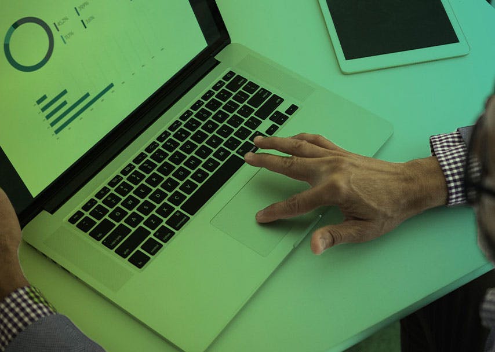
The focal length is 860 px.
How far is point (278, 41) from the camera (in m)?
1.18
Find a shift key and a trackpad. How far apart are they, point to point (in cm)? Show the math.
Shift key: at (133, 242), depth ≈ 97.2 cm
Trackpad: at (255, 202), depth ≈ 101.0 cm
Gap across the image ≈ 14.5 cm
Depth gap = 101.0 − 97.2 = 3.8 cm
Straight-line distance = √(gap across the image² + depth gap²) = √(14.5² + 3.8²) = 15.0 cm
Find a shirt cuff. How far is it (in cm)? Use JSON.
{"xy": [451, 164], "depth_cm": 102.0}
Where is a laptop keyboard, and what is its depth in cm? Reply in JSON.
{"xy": [181, 169], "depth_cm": 102.9}
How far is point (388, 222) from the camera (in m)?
0.99
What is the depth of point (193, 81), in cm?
110.5
